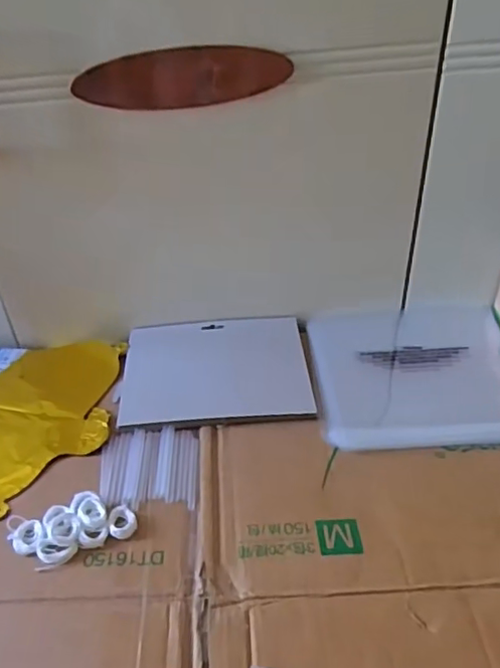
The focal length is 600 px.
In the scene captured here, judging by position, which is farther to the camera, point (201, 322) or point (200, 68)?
point (201, 322)

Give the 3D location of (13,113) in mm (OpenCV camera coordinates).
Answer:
(-231, -214, 585)

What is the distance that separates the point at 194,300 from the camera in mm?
726

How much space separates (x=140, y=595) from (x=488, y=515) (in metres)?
0.283

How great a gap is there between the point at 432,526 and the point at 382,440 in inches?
3.98

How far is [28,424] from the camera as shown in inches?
22.62

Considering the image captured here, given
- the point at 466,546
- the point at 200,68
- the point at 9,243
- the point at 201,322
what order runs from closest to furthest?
the point at 466,546 < the point at 200,68 < the point at 9,243 < the point at 201,322

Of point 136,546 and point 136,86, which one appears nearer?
point 136,546

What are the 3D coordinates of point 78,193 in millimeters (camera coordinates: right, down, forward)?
(-188, -153, 657)

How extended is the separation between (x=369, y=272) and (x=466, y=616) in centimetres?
41.3

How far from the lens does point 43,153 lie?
0.622 meters

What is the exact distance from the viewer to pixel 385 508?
0.491 m

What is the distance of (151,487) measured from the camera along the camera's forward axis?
20.15 inches

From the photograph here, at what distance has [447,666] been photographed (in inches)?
15.28

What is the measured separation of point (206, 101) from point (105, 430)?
0.326 meters

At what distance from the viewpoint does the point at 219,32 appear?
1.107m

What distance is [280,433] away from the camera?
1.852 feet

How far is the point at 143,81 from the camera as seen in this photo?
55.6cm

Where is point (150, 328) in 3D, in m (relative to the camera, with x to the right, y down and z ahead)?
(-0.118, -0.006, 0.699)

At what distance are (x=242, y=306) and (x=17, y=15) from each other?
38.4 cm

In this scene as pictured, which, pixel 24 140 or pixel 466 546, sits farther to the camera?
pixel 24 140

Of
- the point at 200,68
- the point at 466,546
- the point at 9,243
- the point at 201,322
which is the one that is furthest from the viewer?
the point at 201,322

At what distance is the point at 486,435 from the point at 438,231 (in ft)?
0.884
